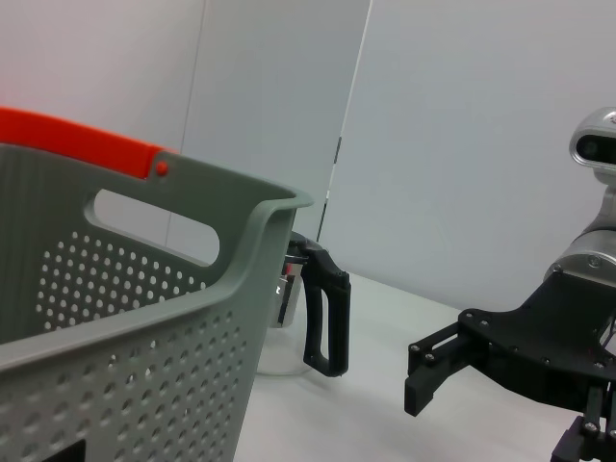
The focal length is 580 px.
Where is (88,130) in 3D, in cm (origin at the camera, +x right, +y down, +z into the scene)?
(-14.2, -7.0, 39.5)

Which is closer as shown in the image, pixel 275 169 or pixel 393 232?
pixel 275 169

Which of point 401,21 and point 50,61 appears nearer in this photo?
point 50,61

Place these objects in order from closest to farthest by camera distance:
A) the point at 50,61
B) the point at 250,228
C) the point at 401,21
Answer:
the point at 250,228, the point at 50,61, the point at 401,21

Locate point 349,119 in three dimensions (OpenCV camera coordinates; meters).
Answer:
(0.076, -0.179, 0.911)

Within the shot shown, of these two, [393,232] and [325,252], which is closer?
[325,252]

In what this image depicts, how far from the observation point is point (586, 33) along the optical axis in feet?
2.548

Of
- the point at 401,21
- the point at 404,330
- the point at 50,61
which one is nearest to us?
the point at 50,61

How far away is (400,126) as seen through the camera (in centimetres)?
88.4

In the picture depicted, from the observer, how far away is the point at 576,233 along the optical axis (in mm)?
813

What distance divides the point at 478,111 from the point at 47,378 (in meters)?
0.773

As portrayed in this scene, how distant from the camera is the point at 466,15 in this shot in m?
0.826

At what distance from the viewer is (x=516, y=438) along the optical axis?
20.42 inches

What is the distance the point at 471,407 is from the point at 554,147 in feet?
1.384

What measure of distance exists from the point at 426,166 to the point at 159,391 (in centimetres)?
71.1

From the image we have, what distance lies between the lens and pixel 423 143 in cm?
87.5

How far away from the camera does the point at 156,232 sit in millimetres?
598

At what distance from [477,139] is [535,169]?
0.090 meters

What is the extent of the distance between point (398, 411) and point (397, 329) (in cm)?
21.1

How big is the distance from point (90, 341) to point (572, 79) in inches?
30.87

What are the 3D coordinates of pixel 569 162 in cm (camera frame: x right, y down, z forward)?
(36.4, -9.9, 80.4)

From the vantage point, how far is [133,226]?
56.9cm

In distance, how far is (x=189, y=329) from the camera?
0.236m
